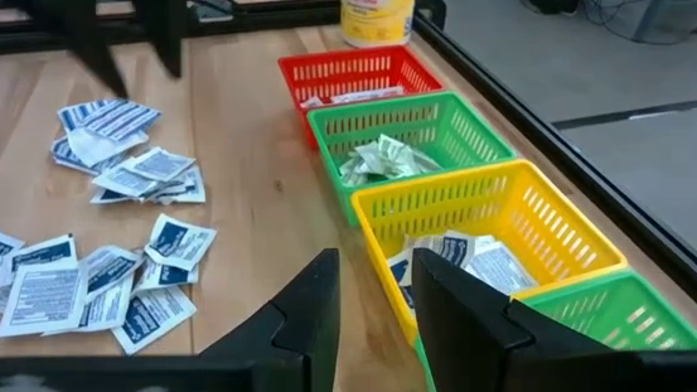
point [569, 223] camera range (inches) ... 11.5
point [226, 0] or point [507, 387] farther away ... point [226, 0]
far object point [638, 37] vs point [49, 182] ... point [638, 37]
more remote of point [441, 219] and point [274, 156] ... point [274, 156]
